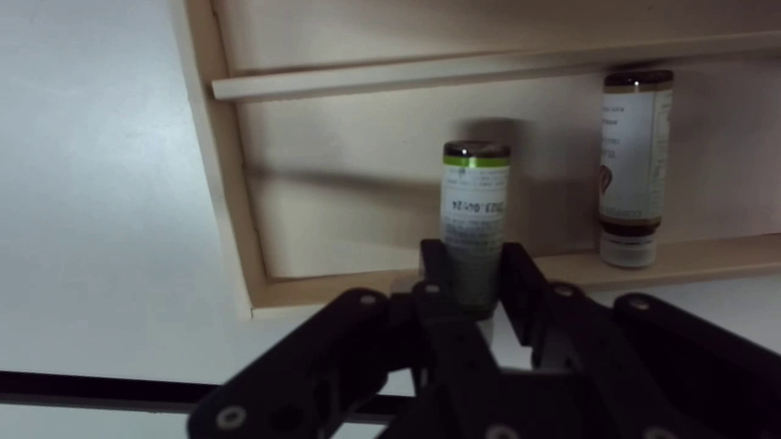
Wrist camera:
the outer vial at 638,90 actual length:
3 in
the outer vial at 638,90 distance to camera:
7 in
